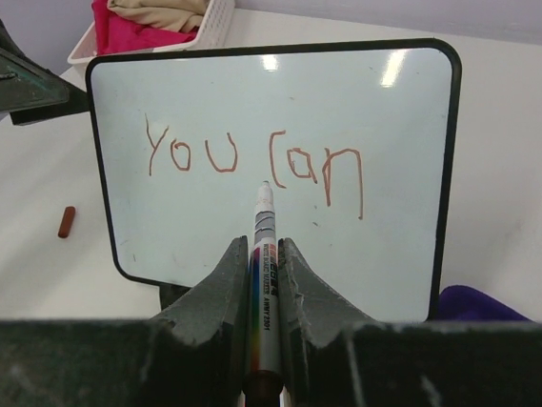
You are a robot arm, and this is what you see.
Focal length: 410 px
Of the surface at <210, 53> and the surface at <257, 36>, the shallower in depth is the surface at <210, 53>.
The camera sees the surface at <448, 234> at a depth of 38.9 centimeters.
The surface at <186, 59> lies at roughly 31.2 centimeters from the camera.
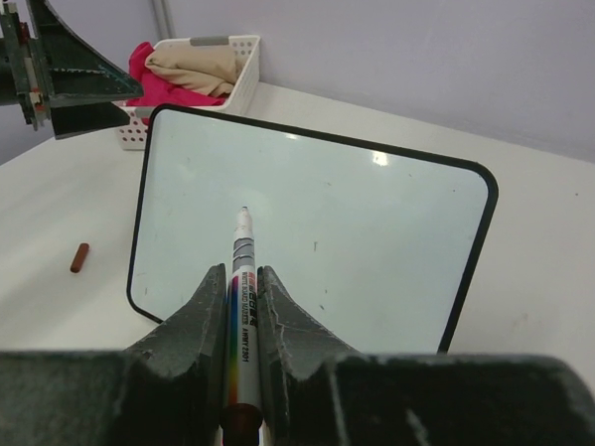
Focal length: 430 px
Of the surface at <312, 54> and the surface at <385, 294>, the shallower in depth is the surface at <385, 294>.
The camera sees the surface at <473, 348> at a depth of 41.2 centimeters.
The surface at <280, 269> lies at roughly 33.2 centimeters from the camera.
